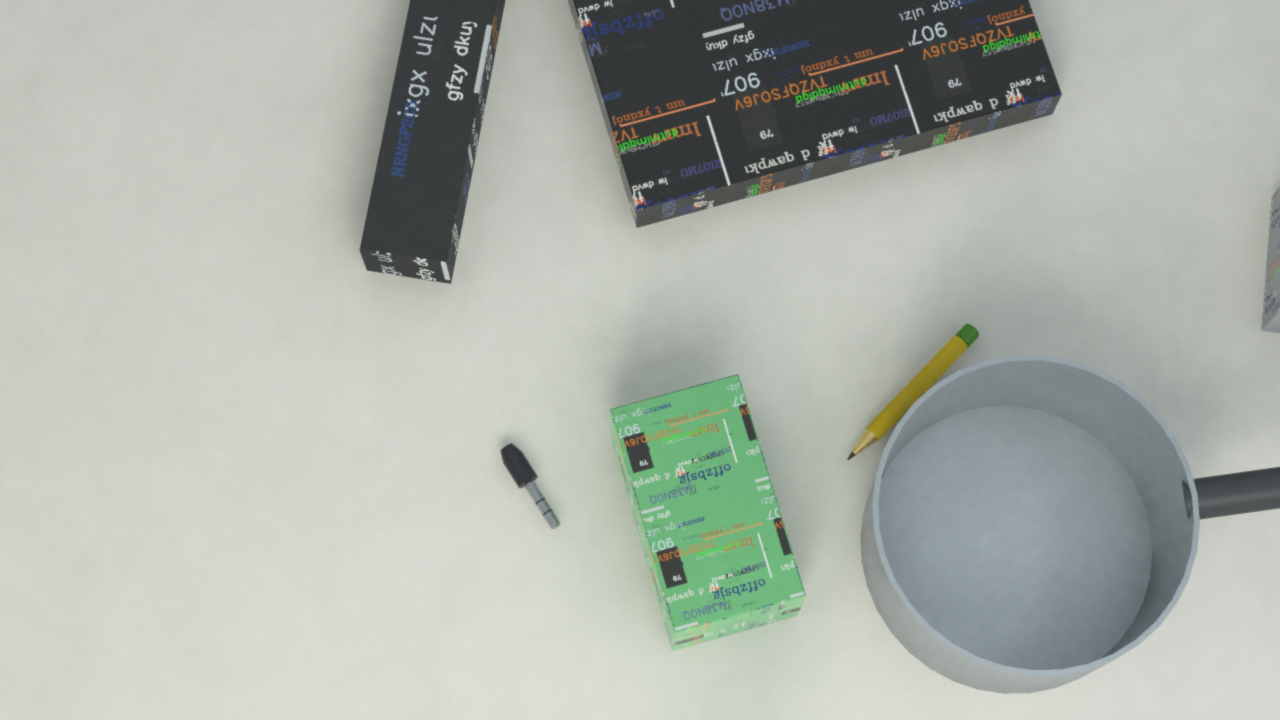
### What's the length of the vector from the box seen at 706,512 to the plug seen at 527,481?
0.12 m

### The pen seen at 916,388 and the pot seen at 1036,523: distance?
0.10 m

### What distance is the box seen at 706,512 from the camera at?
1.27 m

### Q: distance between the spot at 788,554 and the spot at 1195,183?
0.34 m

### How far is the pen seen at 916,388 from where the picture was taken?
1.35 m

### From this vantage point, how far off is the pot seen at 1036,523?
1.34 m

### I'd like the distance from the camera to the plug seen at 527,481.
1.34 m

